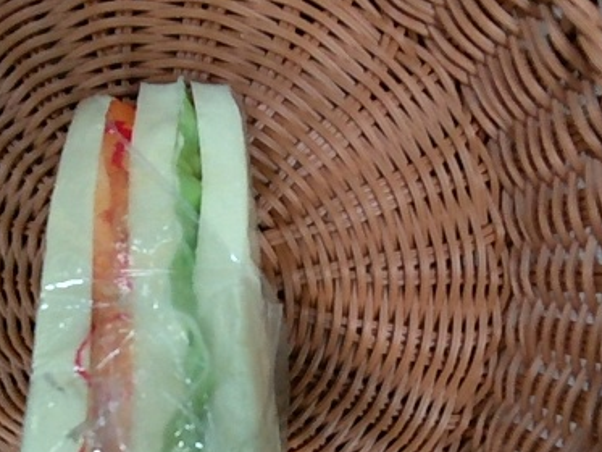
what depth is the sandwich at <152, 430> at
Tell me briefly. Depth: 11.4 centimeters.
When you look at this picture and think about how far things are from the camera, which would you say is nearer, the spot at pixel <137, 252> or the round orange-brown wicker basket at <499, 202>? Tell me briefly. The spot at pixel <137, 252>, it seems.
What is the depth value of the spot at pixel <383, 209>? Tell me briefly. Around 19.9 centimeters.
